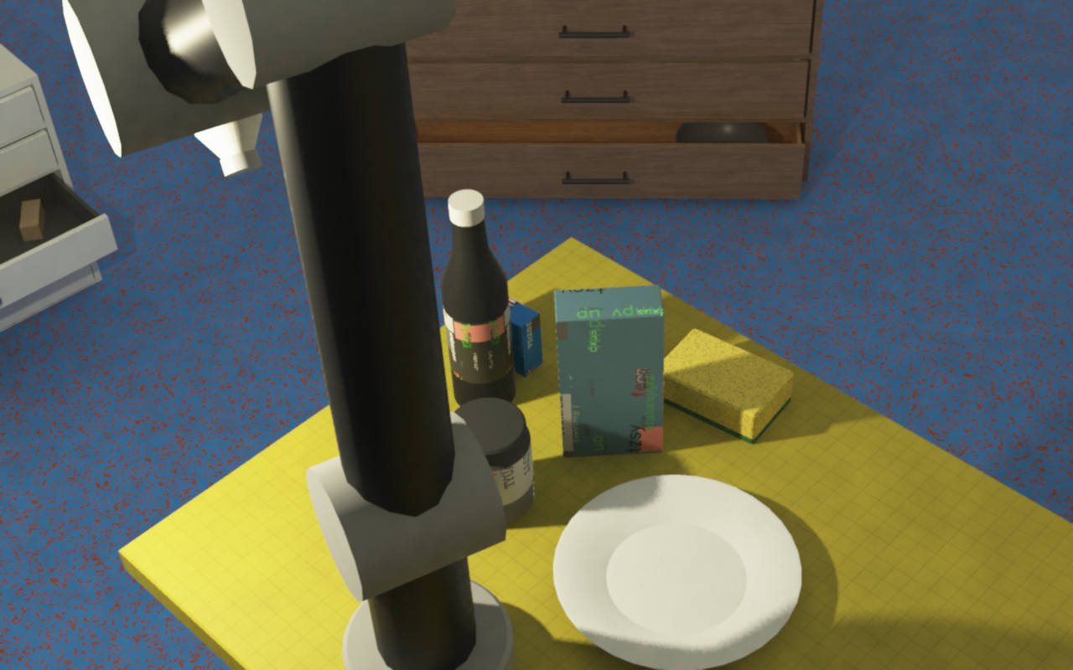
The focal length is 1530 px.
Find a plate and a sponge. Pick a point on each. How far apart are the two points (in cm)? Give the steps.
Plate: at (677, 572), depth ≈ 128.8 cm
Sponge: at (725, 385), depth ≈ 140.0 cm
Gap across the image ≈ 16.3 cm
Depth gap = 140.0 - 128.8 = 11.2 cm
Distance = sqrt(gap across the image^2 + depth gap^2) = sqrt(16.3^2 + 11.2^2) = 19.8 cm
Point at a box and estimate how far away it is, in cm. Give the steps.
Pixel: (610, 370)
Edge pixels: (558, 374), (663, 368)
Size in the image = sqrt((663 - 558)^2 + (374 - 368)^2) = 105 px
Actual size ≈ 9.1 cm
Distance from the camera = focal length * actual size / size in the image = 1530 * 9.1 / 105 = 132.6 cm
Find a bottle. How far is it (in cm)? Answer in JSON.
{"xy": [476, 307], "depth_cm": 135.1}
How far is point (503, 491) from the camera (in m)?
1.304
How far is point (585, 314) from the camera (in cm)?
128.5
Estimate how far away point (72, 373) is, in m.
2.886
